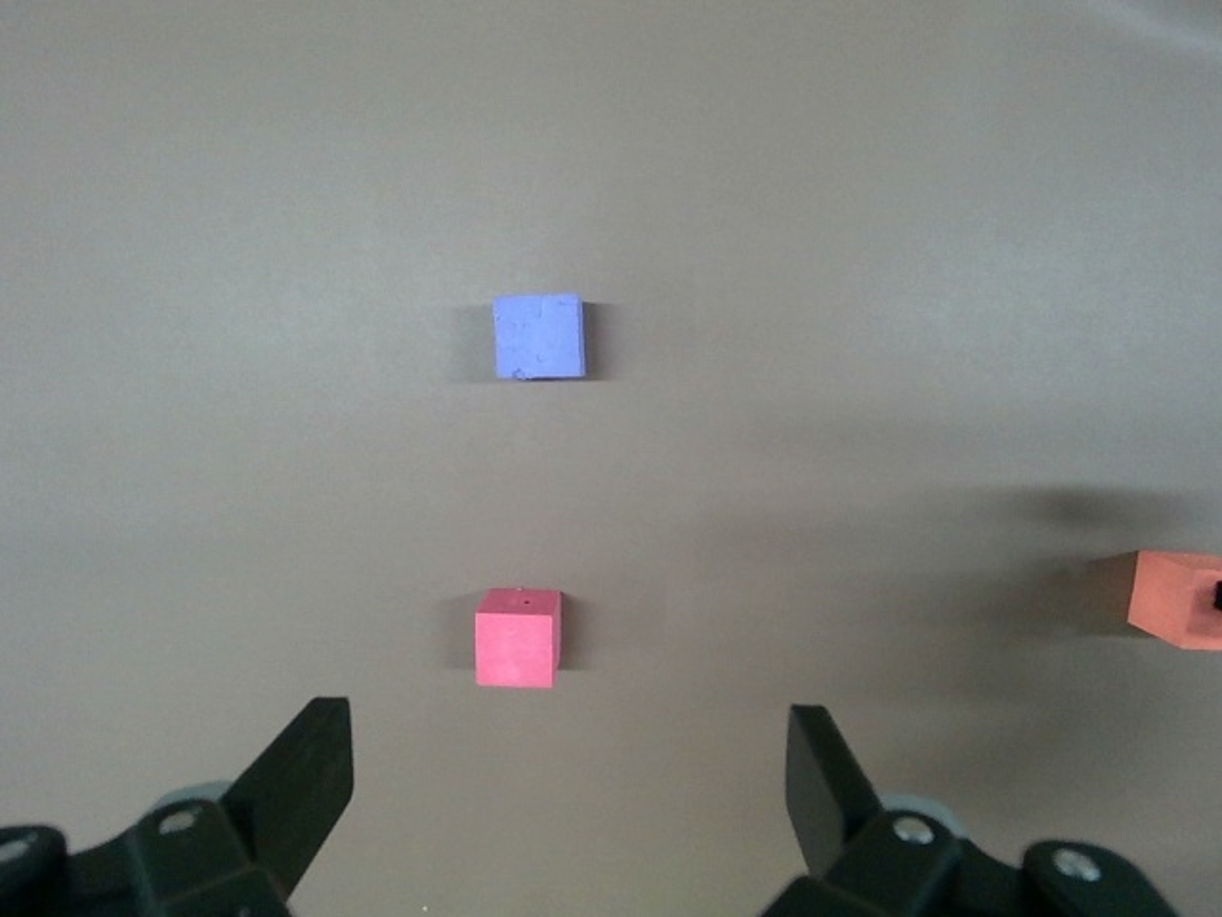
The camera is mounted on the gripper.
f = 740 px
Can I get the width of the pinkish-red cube at pixel x=518, y=639? Roughly is fine. Answer: About 66 mm.
How far do you reckon the orange block at pixel x=1171, y=598 is from the purple cube at pixel x=537, y=339? Roughly is fine. Answer: About 526 mm.
